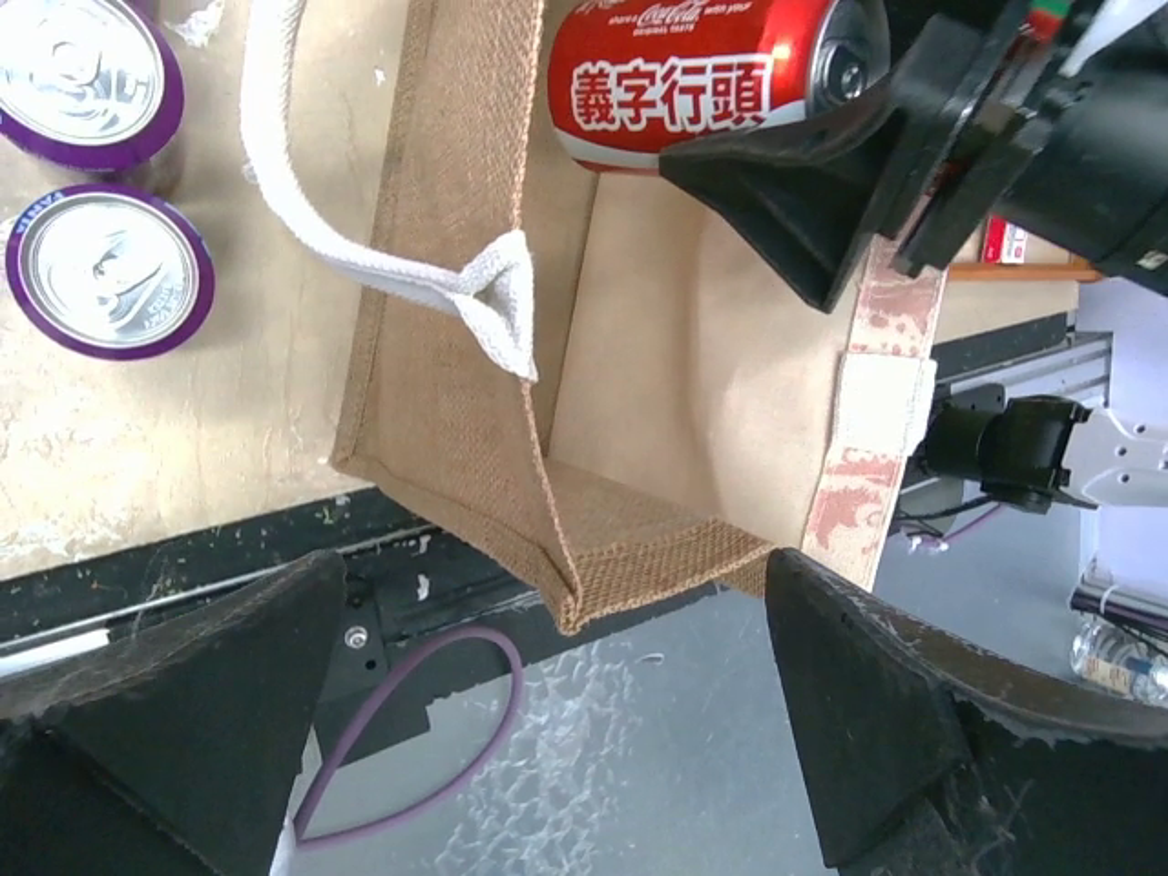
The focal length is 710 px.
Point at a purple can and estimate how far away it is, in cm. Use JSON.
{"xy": [106, 269], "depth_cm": 24.8}
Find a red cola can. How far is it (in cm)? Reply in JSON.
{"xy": [646, 73], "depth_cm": 23.7}
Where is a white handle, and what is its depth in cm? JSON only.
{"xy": [488, 292], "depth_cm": 18.3}
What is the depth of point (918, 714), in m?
0.082
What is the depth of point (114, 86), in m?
0.242
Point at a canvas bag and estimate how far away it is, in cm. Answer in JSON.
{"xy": [707, 420], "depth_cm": 33.4}
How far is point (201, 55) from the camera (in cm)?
34.6
